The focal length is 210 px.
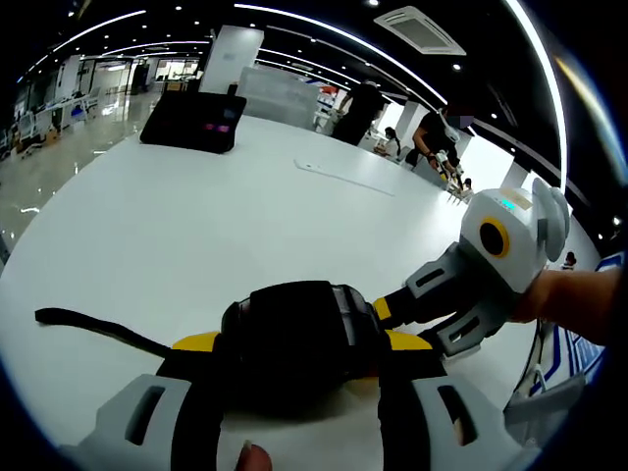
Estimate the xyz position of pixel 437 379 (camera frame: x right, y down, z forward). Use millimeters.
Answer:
(50, 55, 55)

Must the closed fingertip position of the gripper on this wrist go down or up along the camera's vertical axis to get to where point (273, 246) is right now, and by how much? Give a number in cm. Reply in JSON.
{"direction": "up", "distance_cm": 4.9}

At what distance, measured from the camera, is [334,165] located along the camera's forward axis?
0.578 m

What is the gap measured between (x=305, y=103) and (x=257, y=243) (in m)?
1.026

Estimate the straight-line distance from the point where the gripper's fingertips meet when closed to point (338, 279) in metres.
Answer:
0.114

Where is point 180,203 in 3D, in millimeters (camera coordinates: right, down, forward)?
(-164, -44, 226)

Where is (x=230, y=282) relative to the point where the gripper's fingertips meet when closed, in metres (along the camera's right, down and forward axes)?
(-0.073, -0.019, 0.058)

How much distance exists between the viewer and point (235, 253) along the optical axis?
202mm

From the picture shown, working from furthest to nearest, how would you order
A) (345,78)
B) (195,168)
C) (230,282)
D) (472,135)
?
(345,78) > (472,135) > (195,168) > (230,282)

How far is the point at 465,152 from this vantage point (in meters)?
4.292

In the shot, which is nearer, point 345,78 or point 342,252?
point 342,252

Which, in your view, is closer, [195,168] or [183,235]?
[183,235]

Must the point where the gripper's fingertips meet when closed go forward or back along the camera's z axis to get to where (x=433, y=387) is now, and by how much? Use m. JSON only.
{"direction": "back", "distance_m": 0.065}

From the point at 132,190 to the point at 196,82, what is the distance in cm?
509.7

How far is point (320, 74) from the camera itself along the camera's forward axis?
16.297 ft

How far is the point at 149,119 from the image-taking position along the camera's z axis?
31.7cm

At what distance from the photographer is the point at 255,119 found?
2.705 feet

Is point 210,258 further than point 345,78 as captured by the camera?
No

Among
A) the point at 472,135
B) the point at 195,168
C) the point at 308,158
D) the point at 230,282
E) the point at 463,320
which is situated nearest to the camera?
the point at 463,320

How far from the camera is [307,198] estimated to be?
34.8cm

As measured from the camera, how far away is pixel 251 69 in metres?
0.763

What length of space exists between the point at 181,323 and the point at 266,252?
0.383 feet

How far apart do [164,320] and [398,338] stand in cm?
16.0

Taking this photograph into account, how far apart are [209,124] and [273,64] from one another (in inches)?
267.88

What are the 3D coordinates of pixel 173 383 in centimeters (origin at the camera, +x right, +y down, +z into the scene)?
(-5.3, 5.7, 5.3)

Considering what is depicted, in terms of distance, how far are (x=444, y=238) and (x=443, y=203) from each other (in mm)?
528

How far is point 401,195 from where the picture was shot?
0.610 meters
